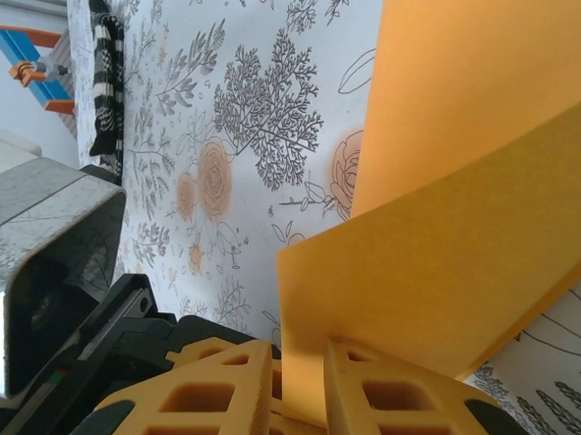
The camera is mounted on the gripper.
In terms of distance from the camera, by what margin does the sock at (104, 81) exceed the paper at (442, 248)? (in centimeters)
Approximately 27.3 centimetres
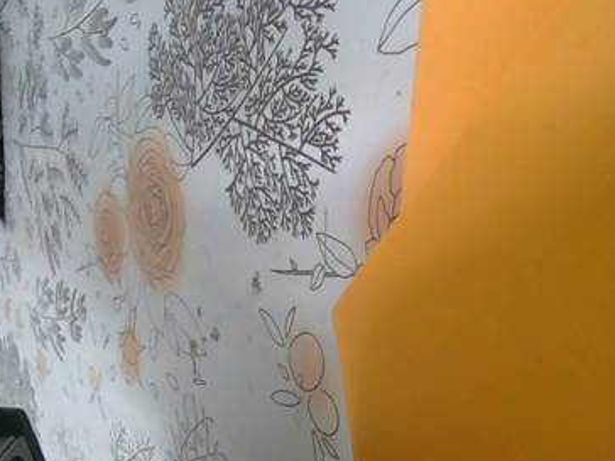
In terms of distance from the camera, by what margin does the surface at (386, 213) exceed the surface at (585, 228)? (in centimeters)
Approximately 3.8 centimetres
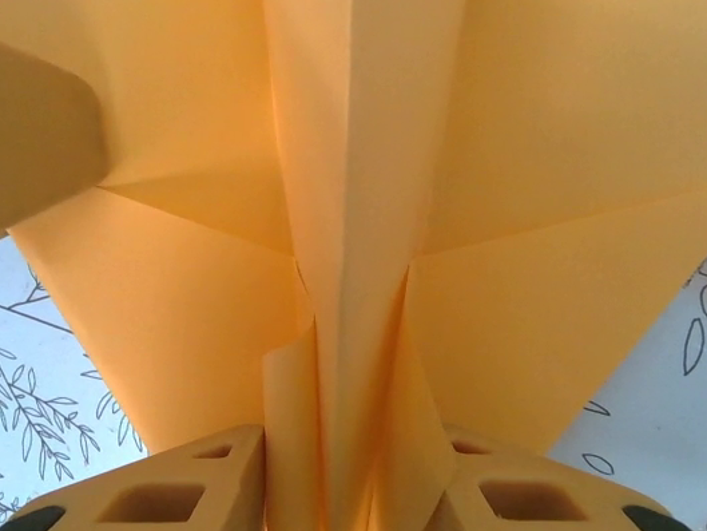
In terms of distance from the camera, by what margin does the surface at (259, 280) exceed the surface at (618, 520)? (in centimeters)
Approximately 2.4 centimetres
